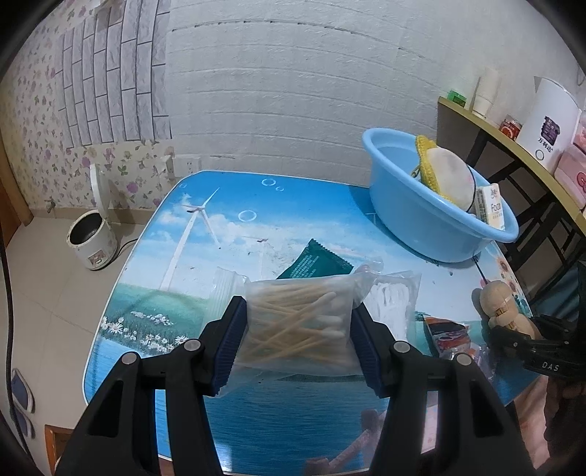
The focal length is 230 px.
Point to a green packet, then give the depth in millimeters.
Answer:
[314, 260], 216 millimeters

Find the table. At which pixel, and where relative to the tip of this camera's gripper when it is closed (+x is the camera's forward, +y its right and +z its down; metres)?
[227, 234], offset (0.107, -0.073, -0.045)

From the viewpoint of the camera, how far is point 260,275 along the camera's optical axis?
20.7 centimetres

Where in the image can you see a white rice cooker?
(92, 241)

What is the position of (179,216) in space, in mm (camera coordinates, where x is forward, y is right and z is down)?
(248, -141, -34)

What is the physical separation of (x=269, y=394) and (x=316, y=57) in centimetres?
72.8

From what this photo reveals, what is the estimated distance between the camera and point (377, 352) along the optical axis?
0.075 m

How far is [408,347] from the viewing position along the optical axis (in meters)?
0.074

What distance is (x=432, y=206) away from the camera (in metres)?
0.183

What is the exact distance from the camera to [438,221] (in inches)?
7.59

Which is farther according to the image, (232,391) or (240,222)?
(240,222)

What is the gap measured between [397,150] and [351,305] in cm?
32.1

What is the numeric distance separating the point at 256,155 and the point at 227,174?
447 mm

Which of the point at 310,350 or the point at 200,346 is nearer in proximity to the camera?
the point at 200,346

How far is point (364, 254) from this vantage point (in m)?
0.244

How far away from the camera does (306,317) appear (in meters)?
0.111

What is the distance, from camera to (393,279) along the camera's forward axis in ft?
0.594

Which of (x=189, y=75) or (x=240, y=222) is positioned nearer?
(x=240, y=222)

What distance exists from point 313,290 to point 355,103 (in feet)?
2.218

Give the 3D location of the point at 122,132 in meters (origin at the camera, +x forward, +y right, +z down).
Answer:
(0.592, -0.662, -0.429)

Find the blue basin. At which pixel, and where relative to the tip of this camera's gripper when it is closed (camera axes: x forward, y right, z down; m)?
(432, 216), offset (0.063, 0.138, -0.063)
